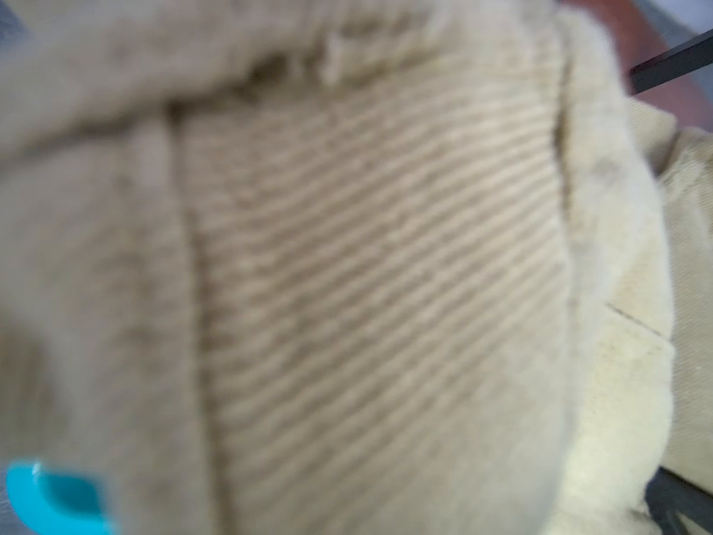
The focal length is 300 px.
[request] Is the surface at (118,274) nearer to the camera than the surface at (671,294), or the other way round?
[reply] The surface at (118,274)
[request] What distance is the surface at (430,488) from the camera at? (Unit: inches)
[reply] 2.5 in
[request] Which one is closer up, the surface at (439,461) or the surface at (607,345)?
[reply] The surface at (439,461)
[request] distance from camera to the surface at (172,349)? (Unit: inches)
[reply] 2.5 in
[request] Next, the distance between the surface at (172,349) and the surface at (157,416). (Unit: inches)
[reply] 0.5 in
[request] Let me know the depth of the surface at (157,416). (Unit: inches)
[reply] 2.5 in
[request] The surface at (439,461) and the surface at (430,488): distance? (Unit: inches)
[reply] 0.2 in
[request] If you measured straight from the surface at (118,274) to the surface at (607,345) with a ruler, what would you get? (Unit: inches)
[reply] 5.1 in
